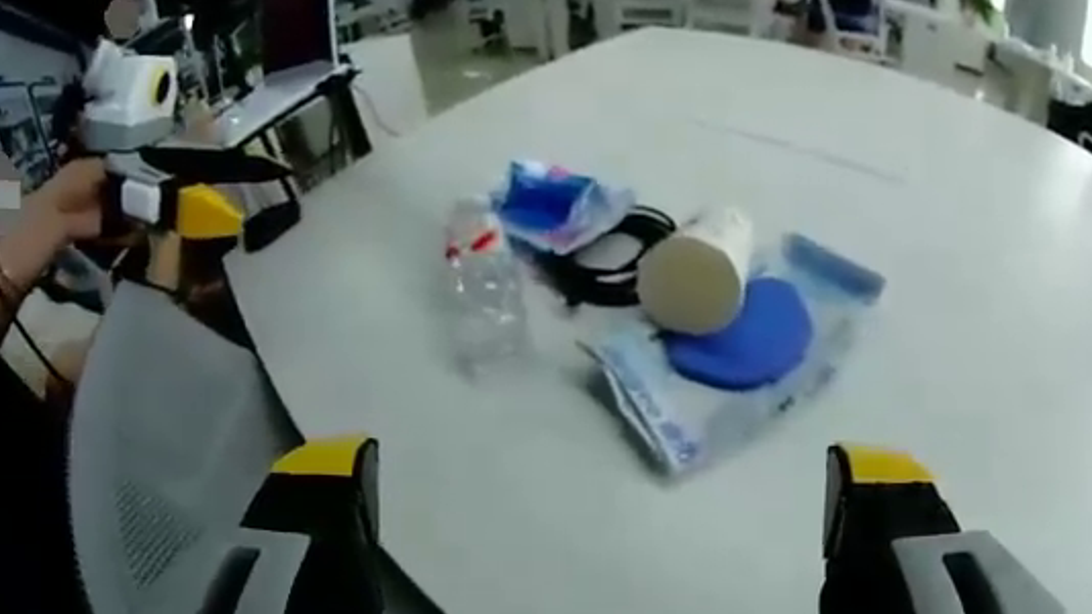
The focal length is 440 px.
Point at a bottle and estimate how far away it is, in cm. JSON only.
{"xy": [485, 271], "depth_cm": 29.2}
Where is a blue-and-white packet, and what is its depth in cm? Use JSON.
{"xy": [684, 422], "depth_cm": 23.7}
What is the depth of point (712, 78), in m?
0.702
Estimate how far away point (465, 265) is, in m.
0.297
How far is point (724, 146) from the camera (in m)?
0.502
